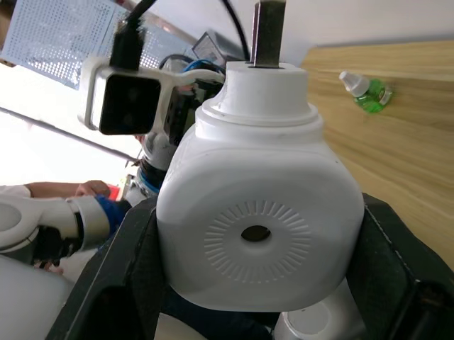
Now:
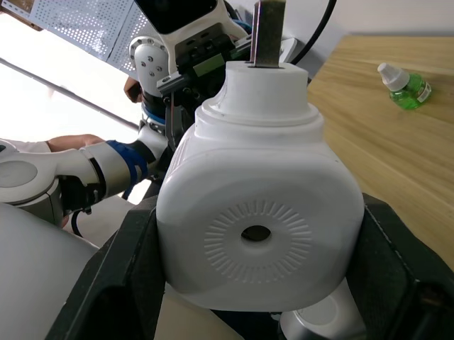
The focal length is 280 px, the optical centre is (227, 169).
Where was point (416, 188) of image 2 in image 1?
[388, 186]
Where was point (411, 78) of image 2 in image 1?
[371, 83]
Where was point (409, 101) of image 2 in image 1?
[373, 105]
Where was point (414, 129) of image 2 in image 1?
[381, 131]
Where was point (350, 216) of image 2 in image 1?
on the gripper
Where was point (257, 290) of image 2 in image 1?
moved
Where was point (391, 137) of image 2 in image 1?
[361, 140]
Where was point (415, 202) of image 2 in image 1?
[389, 201]
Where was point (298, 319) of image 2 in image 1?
[291, 331]
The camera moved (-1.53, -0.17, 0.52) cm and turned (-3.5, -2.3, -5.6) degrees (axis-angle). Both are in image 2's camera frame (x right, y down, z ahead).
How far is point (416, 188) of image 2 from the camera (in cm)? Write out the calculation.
In image 1: (388, 186)
Lens distortion: small
With the camera's turn undone = (388, 186) rotated by (3.5, 2.3, 5.6) degrees = (401, 186)
Disparity in x = 401 − 416 = -15 px
Pixels from centre = 401 − 227 = 174 px
Depth = (focal length × move right − pixels from centre × move ahead) / disparity = (280 × (-1.53) − 174 × 0.52) / (-15) = (-428.4 − 90.48) / (-15) = -518.88 / (-15) = 34.6 cm
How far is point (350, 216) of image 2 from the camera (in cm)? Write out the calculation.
In image 1: it moves with the camera, so can't triangulate
Estimated depth ≈ 7.2 cm
